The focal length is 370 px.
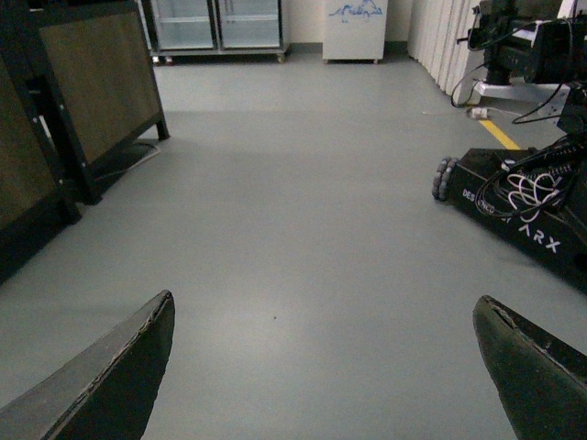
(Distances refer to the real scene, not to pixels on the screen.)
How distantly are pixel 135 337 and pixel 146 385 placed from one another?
0.53 inches

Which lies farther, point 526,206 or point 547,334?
point 526,206

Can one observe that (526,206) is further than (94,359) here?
Yes

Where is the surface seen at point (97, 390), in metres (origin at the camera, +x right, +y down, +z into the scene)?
(-0.036, 0.030, 0.066)

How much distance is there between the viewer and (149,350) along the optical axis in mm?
82

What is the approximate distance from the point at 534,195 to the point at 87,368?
103.1 cm

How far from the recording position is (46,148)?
1111 mm

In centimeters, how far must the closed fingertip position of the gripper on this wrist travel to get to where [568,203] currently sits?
94.5

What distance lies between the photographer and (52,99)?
1.117 m

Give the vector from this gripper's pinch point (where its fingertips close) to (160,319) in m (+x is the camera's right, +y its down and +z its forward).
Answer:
(-0.040, 0.001, -0.012)

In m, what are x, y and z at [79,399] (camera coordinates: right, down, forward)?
(-0.037, 0.030, 0.062)

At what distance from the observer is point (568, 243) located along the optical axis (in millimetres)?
810

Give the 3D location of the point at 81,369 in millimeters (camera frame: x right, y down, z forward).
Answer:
(-41, 28, 70)

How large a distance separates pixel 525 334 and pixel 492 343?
0.038 feet

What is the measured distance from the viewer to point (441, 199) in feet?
3.914

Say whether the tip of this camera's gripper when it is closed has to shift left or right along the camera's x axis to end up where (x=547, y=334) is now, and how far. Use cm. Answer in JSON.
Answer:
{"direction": "right", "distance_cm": 4.7}

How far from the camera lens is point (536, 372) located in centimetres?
7.6

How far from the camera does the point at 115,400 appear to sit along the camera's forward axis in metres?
0.071

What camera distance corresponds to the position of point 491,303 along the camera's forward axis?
91 millimetres

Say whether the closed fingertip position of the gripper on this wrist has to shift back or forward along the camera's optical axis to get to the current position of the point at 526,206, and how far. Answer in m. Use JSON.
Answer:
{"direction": "forward", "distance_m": 0.786}

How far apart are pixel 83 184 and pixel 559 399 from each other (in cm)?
144.6

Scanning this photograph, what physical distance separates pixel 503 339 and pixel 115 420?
0.285ft

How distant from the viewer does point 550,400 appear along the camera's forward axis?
73 mm

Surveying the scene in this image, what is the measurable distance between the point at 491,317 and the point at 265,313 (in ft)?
2.505
